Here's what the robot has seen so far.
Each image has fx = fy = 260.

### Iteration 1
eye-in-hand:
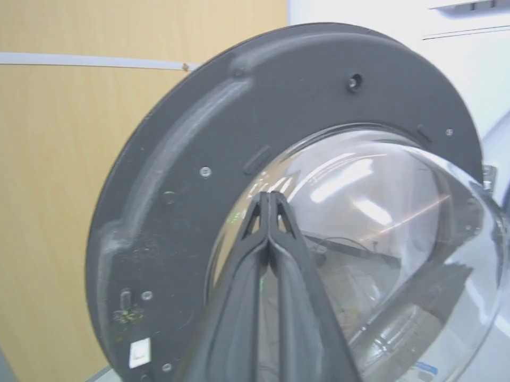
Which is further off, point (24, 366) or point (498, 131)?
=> point (24, 366)
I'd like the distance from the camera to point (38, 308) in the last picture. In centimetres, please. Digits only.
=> 48.3
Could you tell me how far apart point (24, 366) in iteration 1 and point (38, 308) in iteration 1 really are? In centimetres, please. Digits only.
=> 12.3

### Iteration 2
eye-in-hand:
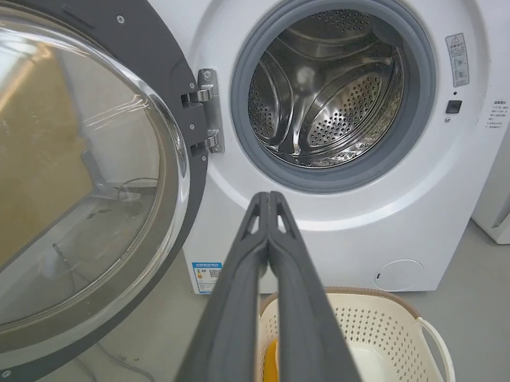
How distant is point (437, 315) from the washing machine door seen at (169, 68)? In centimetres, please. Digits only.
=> 76.0
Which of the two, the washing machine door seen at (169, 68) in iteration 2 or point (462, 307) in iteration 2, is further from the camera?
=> point (462, 307) in iteration 2
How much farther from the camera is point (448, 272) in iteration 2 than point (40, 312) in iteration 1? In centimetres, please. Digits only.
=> 20.3
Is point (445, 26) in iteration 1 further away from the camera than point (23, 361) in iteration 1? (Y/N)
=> N
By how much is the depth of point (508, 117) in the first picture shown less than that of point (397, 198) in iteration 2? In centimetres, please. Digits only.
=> 17.8
